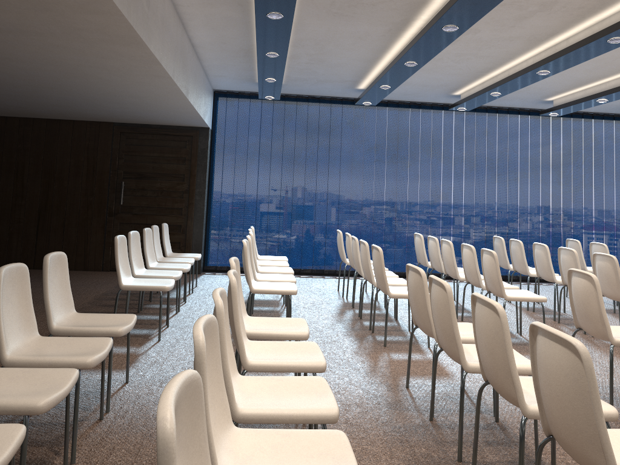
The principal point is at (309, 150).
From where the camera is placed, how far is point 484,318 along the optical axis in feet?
8.00

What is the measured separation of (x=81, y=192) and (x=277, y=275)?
14.8 ft

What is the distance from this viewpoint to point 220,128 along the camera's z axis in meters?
9.26

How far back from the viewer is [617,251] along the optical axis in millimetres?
9673

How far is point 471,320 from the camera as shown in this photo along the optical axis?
20.1 feet

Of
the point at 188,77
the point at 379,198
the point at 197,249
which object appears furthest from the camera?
the point at 379,198

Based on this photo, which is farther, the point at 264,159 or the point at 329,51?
the point at 264,159

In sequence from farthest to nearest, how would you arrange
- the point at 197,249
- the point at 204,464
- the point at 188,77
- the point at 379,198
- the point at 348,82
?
1. the point at 379,198
2. the point at 197,249
3. the point at 348,82
4. the point at 188,77
5. the point at 204,464

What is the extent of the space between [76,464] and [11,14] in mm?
2770

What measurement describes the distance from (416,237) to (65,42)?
5356 millimetres

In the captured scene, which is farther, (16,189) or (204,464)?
(16,189)

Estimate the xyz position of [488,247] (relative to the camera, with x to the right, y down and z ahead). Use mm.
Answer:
(3197, 1740, 9481)

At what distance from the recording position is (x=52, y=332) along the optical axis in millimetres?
3194

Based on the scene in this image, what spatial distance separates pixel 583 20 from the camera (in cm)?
514

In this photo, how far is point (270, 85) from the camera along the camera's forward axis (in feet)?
25.0

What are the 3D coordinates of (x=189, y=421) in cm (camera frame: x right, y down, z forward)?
(-28, 64, 125)

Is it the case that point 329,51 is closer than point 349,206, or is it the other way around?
point 329,51

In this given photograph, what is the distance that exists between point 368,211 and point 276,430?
7533 millimetres

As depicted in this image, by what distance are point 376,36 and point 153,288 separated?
138 inches

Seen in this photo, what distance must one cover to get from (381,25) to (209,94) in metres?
4.07

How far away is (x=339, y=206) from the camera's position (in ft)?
30.5

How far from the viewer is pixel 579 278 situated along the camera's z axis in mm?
3760

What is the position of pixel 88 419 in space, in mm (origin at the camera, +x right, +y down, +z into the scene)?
(-1271, 1543, 3048)
